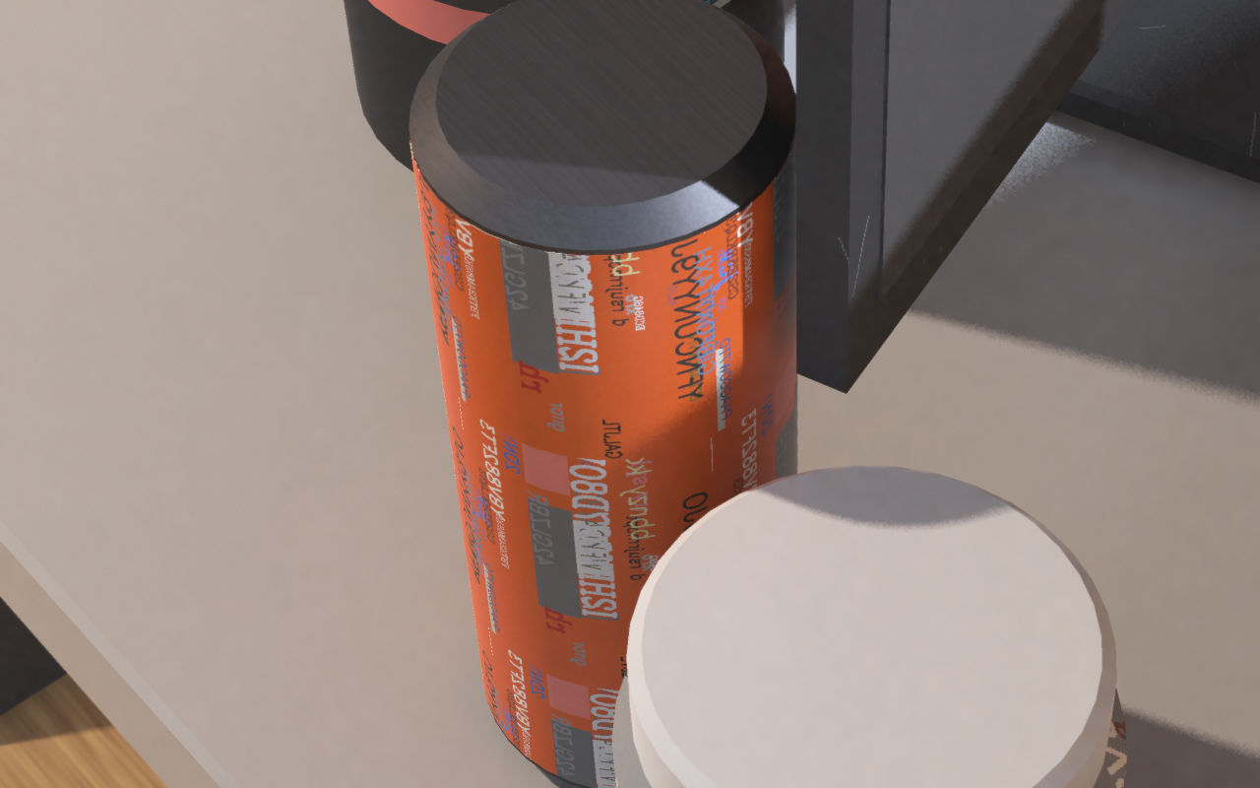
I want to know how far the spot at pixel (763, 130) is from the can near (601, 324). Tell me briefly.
Close to 1.3 inches.
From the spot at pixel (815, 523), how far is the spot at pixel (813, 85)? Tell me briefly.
I get 2.4 inches.
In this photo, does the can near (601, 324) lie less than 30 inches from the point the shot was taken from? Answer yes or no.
yes
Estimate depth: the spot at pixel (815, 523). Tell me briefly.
I'd say 15.4 inches.
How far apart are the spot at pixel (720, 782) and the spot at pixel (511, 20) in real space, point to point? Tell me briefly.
Somewhere around 4.4 inches.
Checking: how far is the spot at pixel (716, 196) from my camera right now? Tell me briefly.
Close to 15.1 inches.
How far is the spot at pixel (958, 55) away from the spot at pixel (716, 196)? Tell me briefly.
1.6 inches or so.
